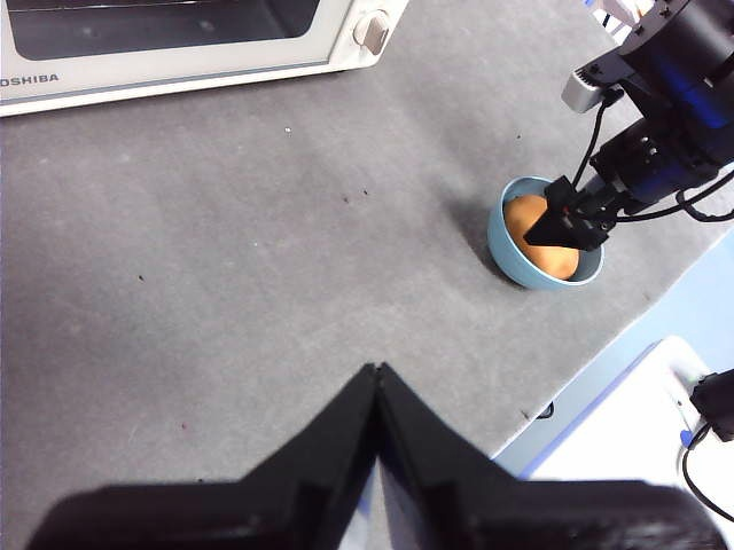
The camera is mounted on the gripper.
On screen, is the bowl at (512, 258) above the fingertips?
Yes.
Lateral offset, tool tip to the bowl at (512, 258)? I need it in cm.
12 centimetres to the right.
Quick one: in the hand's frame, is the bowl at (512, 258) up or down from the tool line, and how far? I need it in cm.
8 centimetres down.
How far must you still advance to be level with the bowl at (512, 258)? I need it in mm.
Approximately 346 millimetres.
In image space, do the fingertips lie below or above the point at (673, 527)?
Above.
